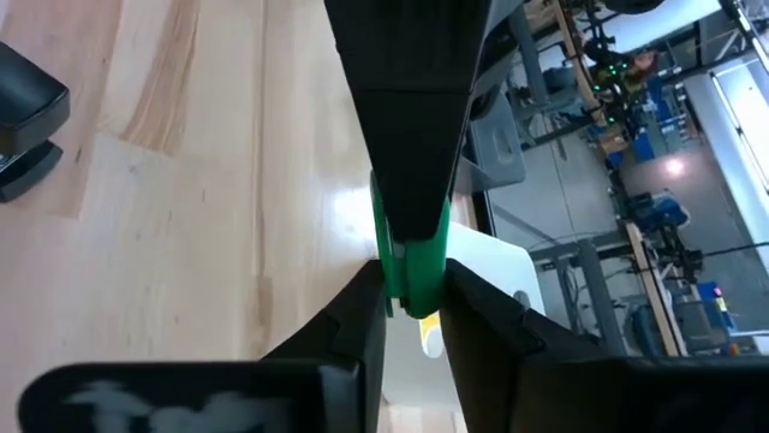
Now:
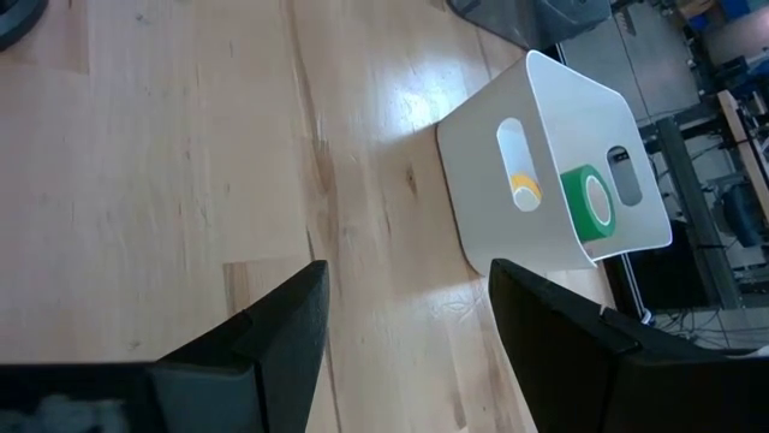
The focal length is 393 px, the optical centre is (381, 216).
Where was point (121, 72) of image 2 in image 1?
[106, 217]
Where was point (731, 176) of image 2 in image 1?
[639, 296]
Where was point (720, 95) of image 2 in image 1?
[628, 227]
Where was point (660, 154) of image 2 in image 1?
[580, 269]
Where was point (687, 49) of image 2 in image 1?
[608, 179]
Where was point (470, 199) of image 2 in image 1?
[388, 334]
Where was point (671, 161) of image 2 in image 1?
[588, 278]
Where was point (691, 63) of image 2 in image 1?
[610, 190]
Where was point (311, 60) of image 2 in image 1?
[271, 204]
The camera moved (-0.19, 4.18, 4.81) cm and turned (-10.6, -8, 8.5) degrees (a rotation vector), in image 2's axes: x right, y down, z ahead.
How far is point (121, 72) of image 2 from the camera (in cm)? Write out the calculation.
Match in image 1: (106, 217)
Lens distortion: small
Corrected for the turn = (106, 217) rotated by (10.6, 8, -8.5) degrees = (177, 181)
Disparity in y = 181 - 72 = 109 px
Pixels from centre = 181 - 216 = -35 px
Depth = (focal length * move down - pixels from centre * move ahead) / disparity = (393 * 4.18 - (-35) * 4.81) / 109 = (1642.74 - (-168.35)) / 109 = 1811.09 / 109 = 16.6 cm
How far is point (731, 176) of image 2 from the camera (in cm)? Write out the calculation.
Match in image 1: (639, 296)
Lens distortion: small
Corrected for the turn = (639, 296) rotated by (10.6, 8, -8.5) degrees = (727, 180)
Disparity in x = 727 - 731 = -4 px, too small to triangulate
Depth: about 241.3 cm
